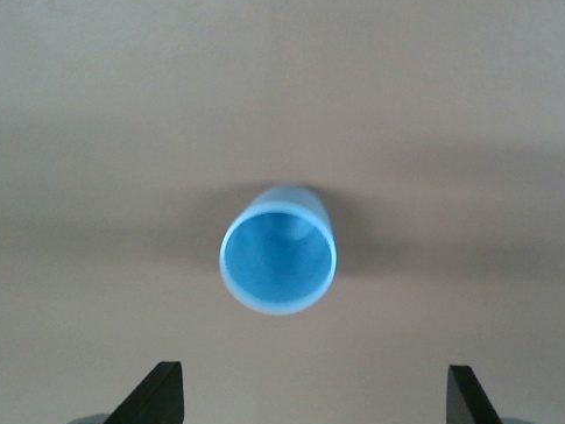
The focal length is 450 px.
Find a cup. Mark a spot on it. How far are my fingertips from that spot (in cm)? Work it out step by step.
Where the fingertips would meet: at (319, 374), depth ≈ 16.4 cm
Cup: at (277, 249), depth ≈ 39.3 cm
Forward = object depth - fingertip depth = 39.3 - 16.4 = 22.9 cm
Right of the fingertips ≈ -5.1 cm
Down from the fingertips ≈ -2.5 cm
Total distance = √(forward² + right² + down²) = √(22.9² + (-5.1)² + (-2.5)²) = 23.6 cm
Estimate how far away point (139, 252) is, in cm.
40.9
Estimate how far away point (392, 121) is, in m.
0.380
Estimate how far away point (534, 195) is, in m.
0.403
